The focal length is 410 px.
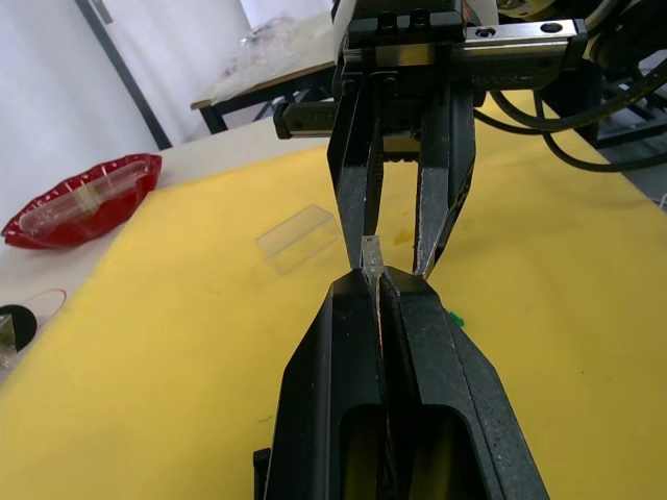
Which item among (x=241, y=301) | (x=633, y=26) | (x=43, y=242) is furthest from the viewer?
(x=43, y=242)

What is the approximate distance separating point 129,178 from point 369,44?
0.574 m

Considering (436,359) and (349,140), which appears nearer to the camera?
(436,359)

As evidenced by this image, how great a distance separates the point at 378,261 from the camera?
0.102 meters

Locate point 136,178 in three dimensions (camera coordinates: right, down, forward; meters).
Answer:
(-0.295, -0.101, 0.613)

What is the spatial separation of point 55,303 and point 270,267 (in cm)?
27.7

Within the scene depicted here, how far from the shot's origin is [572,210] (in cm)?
28.0

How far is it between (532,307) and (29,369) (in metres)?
0.397

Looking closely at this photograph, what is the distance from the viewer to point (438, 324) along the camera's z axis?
0.070m

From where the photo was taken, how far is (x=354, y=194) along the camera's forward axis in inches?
5.27

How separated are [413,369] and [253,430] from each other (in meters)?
0.191

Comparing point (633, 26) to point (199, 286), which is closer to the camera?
point (633, 26)

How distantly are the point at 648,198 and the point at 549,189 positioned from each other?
2.37 inches

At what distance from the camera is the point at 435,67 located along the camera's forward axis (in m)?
0.141

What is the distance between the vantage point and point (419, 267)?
11.7 centimetres

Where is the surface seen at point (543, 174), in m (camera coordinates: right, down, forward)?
(0.164, -0.056, 0.320)

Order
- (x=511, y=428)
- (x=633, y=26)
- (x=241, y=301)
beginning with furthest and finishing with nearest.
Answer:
(x=241, y=301) → (x=633, y=26) → (x=511, y=428)

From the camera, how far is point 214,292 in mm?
345

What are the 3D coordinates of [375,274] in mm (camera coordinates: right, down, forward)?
(10, 7, 98)

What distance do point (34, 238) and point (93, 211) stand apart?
8.1cm

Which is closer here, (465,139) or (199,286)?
(465,139)

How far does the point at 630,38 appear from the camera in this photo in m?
0.243

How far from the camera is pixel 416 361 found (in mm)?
64
